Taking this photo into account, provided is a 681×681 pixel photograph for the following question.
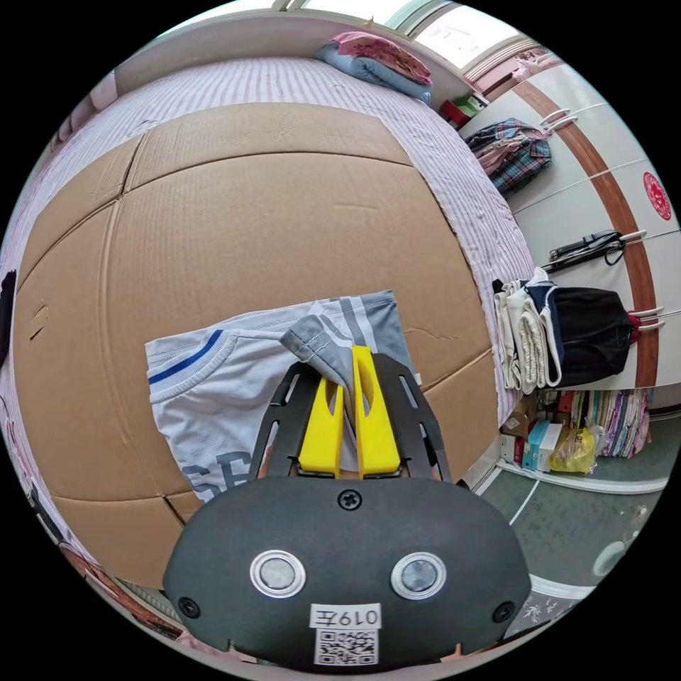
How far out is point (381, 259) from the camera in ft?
1.154

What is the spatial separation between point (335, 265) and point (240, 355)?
0.205 meters

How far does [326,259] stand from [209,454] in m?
0.347

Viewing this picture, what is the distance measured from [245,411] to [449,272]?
0.498 metres

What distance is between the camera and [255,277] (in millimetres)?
268

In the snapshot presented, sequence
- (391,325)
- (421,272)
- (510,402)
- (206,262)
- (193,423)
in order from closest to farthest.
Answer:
(193,423) → (206,262) → (391,325) → (421,272) → (510,402)

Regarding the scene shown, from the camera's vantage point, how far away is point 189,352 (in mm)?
218

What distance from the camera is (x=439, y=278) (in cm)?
40.3

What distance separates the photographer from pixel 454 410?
1.287ft

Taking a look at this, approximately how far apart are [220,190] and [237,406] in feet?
1.200

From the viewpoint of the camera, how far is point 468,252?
1.668 ft

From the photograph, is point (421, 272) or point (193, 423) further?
point (421, 272)

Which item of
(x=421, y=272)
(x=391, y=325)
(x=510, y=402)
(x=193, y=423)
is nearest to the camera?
(x=193, y=423)

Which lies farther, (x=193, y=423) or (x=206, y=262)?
(x=206, y=262)

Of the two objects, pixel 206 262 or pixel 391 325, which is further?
pixel 391 325

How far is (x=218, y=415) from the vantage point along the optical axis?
0.227 metres

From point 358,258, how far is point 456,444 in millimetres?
460

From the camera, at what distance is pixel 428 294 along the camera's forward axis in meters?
0.386

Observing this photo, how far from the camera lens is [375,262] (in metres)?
0.347

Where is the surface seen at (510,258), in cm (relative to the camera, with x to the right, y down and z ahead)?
(72.6, -38.2, 63.5)

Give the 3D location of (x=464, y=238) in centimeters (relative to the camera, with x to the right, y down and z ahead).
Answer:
(38.7, -34.3, 51.3)

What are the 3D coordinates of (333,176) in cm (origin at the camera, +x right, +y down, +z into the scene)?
(-2.1, -36.1, 33.5)

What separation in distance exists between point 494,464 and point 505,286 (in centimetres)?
254.0
